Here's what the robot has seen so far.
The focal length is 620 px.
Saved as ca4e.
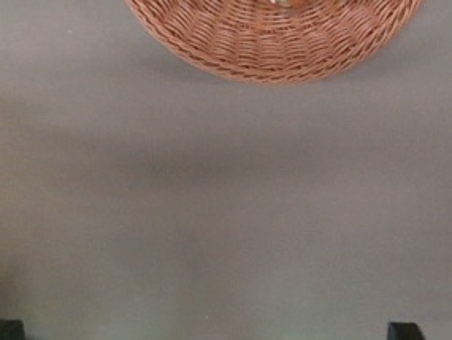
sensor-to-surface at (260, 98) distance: 61.3 cm
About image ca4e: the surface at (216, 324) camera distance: 73.8 cm
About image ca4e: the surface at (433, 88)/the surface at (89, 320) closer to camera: the surface at (433, 88)
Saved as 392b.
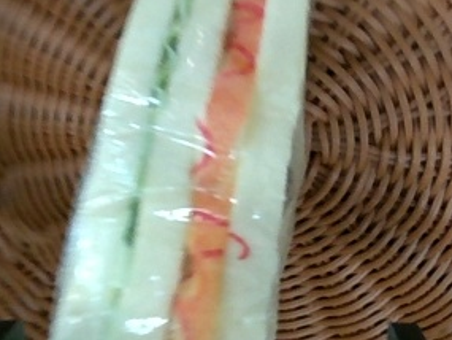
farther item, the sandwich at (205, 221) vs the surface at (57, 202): the surface at (57, 202)
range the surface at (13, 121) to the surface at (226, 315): 13.0 cm
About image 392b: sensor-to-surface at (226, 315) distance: 14.2 cm
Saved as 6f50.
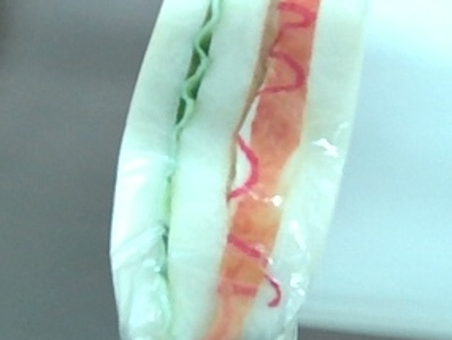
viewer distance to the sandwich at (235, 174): 12.7 cm
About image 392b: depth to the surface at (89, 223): 15.1 cm
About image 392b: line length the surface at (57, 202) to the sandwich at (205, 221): 11.2 cm
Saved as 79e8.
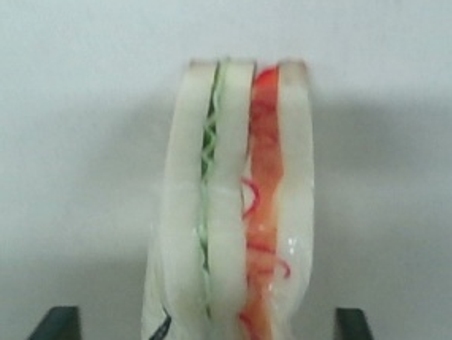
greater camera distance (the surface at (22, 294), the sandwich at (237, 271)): the surface at (22, 294)
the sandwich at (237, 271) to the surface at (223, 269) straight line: 0.4 cm
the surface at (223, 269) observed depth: 19.0 cm
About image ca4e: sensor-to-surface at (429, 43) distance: 56.6 cm
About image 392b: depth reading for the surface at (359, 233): 22.3 cm
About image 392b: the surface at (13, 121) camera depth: 23.2 cm
